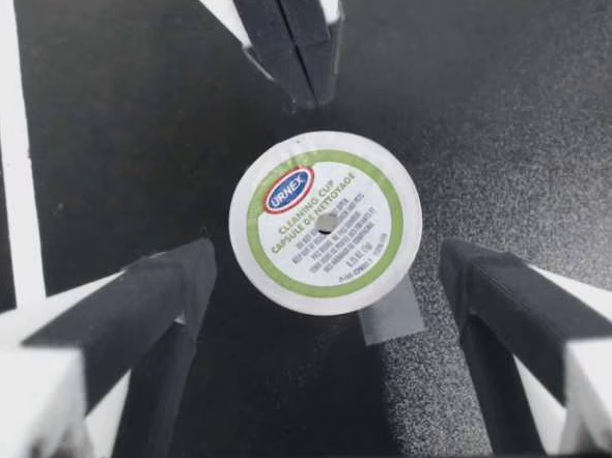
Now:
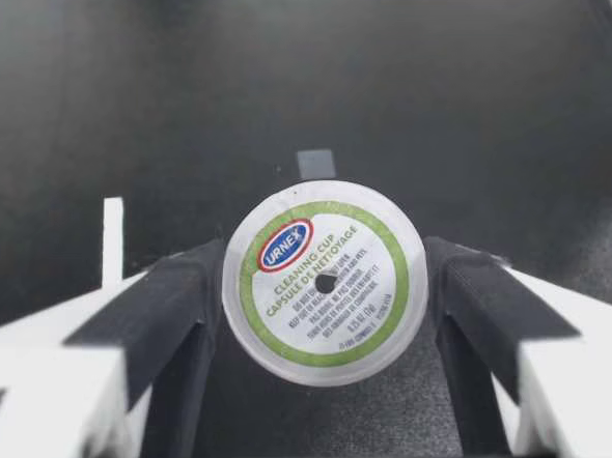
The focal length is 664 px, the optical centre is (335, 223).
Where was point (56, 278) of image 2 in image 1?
out of view
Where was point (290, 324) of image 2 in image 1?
moved
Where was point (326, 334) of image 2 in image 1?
moved
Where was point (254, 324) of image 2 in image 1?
moved
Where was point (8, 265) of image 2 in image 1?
out of view
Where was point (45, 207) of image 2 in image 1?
out of view
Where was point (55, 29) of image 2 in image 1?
out of view
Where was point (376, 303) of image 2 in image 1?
moved
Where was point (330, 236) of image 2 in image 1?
moved
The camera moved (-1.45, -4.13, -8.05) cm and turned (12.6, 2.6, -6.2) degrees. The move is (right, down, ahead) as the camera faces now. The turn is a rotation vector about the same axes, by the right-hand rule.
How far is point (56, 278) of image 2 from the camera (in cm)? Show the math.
Match in image 1: out of view, so can't triangulate
Estimated depth ≈ 30.9 cm
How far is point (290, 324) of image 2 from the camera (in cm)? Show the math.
Match in image 1: it moved, so can't triangulate
Estimated depth ≈ 12.7 cm
